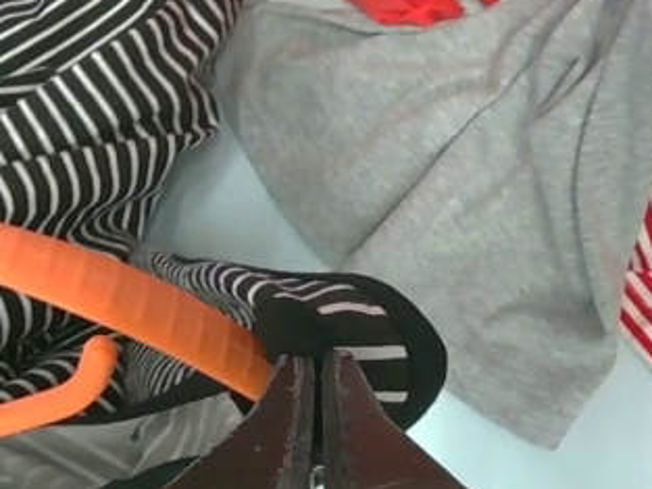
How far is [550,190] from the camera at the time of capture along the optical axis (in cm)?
35.2

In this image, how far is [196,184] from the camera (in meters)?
0.42

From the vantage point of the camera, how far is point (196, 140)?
0.40 meters

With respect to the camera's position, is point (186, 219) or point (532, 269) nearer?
point (532, 269)

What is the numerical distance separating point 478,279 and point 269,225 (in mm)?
106

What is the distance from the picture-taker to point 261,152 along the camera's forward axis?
0.41 metres

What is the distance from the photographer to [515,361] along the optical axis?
0.37 meters

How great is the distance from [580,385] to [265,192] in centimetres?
17.7

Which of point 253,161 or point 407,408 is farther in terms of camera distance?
point 253,161

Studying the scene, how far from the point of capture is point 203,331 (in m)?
0.16

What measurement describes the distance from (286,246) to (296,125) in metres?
0.06

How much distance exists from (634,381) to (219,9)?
10.33 inches

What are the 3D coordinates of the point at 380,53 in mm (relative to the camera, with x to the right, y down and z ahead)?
(26, -93, 402)

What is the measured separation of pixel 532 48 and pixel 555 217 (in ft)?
0.25

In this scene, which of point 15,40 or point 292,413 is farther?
point 15,40

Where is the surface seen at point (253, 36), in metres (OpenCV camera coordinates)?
(-0.037, -0.107, 0.423)

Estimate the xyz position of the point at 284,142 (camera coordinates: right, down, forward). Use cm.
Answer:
(-2.1, -5.1, 41.2)

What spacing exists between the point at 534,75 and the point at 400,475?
29.8cm

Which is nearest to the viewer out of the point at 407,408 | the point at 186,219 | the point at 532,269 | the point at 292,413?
the point at 292,413

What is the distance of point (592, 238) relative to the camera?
1.123 feet

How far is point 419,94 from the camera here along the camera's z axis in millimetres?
391

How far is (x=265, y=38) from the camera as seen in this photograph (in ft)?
1.38

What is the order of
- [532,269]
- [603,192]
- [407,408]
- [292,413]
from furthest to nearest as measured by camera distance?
[532,269] > [603,192] > [407,408] > [292,413]
